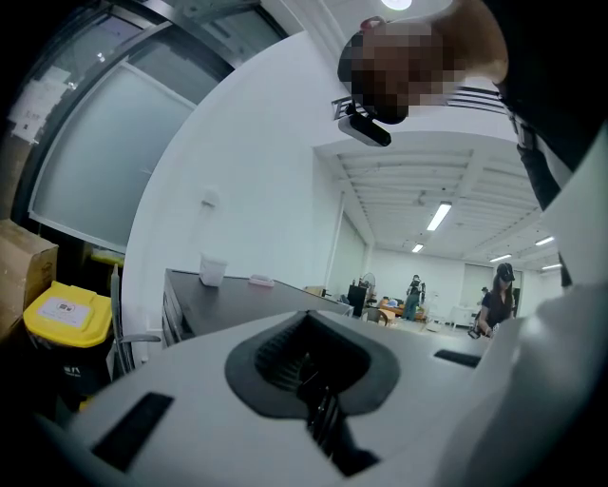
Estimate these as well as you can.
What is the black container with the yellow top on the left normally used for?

Holding rubbish.

Depth reading at the spot seen at [248, 309]?

0.32m

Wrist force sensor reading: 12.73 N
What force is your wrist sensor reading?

My wrist force sensor reads 12.73 N.

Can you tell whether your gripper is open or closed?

No, I can't clearly tell from this view whether my gripper is open or closed.

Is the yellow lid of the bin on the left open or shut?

The yellow lid is shut.

